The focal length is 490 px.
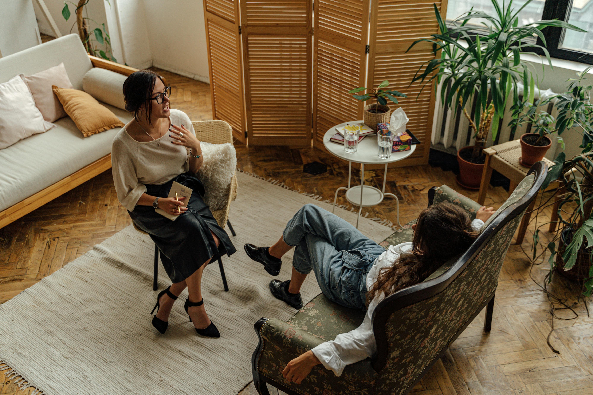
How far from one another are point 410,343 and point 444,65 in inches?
87.2

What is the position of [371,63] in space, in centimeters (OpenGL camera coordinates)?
(52, 93, -340)

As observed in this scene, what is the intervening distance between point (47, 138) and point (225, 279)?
1695 mm

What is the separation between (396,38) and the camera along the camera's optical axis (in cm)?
336

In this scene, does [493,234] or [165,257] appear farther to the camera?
[165,257]

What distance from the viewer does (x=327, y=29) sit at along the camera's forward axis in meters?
3.52

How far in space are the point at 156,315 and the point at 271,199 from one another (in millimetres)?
1238

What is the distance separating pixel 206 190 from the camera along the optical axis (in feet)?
8.75

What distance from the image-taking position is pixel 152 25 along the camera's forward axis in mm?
5391

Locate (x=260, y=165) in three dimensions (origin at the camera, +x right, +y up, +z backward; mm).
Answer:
(-283, 258, -3900)

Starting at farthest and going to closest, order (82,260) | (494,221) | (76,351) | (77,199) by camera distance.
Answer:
(77,199) → (82,260) → (76,351) → (494,221)

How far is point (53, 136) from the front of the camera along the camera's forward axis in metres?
3.38

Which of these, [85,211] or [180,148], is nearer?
[180,148]

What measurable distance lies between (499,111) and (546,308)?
1.15m

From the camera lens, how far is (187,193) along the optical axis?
2434 mm

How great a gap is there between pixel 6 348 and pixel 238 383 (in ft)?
3.90

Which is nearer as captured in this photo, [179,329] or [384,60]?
[179,329]

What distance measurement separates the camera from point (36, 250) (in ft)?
10.0

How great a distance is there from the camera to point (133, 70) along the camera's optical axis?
145 inches

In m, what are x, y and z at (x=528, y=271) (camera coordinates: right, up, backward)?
(1.35, -0.43, -2.85)

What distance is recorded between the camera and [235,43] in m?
3.72

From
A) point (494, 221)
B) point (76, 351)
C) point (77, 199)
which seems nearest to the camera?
point (494, 221)

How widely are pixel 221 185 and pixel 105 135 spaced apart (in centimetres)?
129
